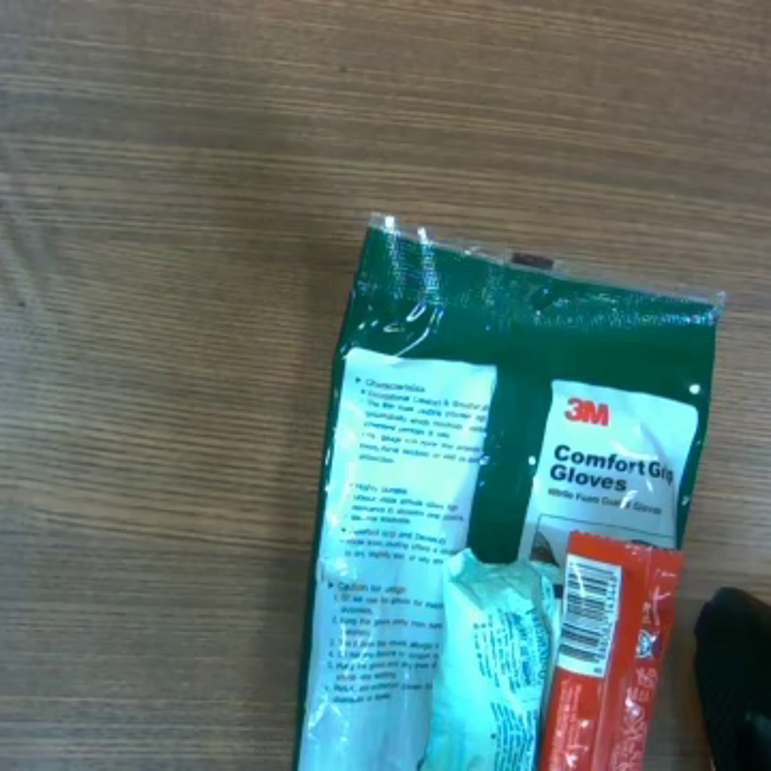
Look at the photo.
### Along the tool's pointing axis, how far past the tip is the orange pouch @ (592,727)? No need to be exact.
Still 0.06 m.

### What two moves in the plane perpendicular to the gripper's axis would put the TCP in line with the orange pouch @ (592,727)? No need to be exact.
It's 0.07 m right and 0.10 m down in the gripper's frame.

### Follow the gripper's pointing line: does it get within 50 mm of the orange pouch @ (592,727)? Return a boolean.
False

